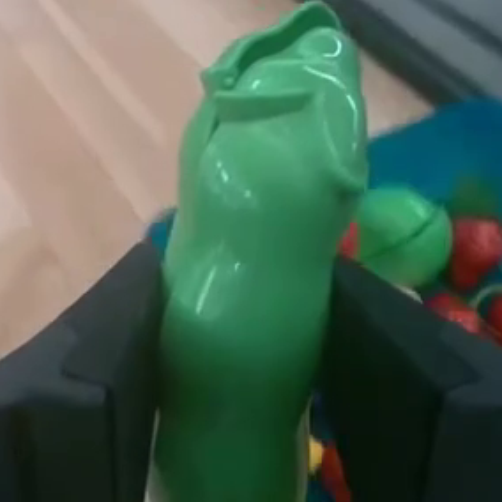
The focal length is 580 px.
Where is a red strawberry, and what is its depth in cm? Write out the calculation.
Position in the image: (481, 241)
Edge pixels: (479, 218), (479, 283)
Span in pixels = 283 − 218 = 65 px
Actual span ≈ 3.1 cm
Distance = focal length × actual span / span in pixels = 580 × 3.1 / 65 = 27.7 cm
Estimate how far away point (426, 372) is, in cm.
6.3
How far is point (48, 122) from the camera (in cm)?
35.3
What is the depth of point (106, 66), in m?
0.386
